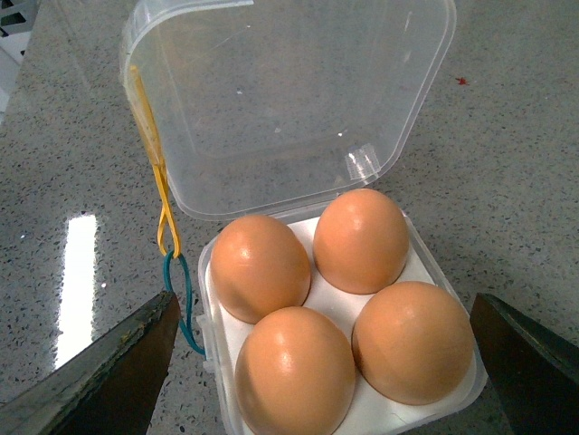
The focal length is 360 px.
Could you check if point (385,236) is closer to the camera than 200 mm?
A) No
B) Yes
B
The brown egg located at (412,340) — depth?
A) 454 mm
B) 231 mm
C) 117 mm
C
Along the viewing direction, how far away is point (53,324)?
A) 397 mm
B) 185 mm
B
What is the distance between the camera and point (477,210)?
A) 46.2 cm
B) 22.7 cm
B
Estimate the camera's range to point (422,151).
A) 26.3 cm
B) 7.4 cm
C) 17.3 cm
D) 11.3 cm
A
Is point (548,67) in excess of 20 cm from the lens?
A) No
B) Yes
B
